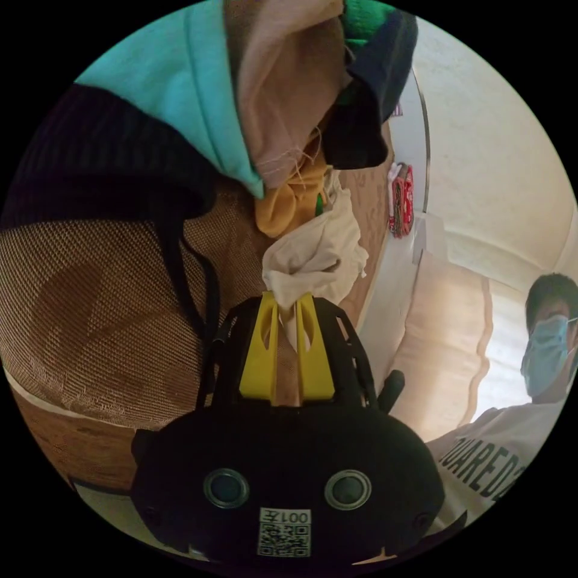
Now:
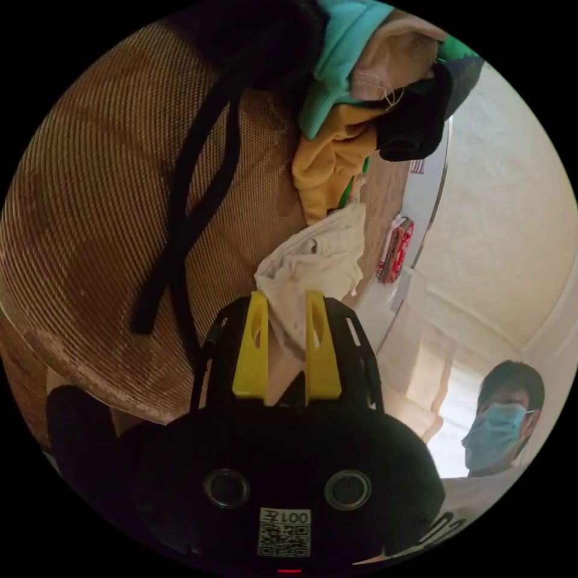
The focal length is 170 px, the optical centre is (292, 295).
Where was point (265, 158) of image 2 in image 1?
[231, 241]
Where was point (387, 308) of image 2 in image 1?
[409, 262]
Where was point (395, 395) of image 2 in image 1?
[436, 346]
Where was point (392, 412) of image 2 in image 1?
[434, 365]
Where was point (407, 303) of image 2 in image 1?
[428, 251]
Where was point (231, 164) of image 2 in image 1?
[209, 272]
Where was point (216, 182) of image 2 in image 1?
[207, 292]
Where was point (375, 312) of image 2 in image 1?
[398, 269]
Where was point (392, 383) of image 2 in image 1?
[431, 333]
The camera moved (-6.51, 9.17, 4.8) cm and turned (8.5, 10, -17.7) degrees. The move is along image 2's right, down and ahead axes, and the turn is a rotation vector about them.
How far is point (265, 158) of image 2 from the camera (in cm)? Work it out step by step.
Same point in image 1: (231, 241)
Lens distortion: too large to triangulate
Depth ≈ 16.0 cm
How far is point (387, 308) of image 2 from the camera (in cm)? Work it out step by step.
Same point in image 1: (409, 262)
Lens distortion: too large to triangulate
Depth ≈ 160.2 cm
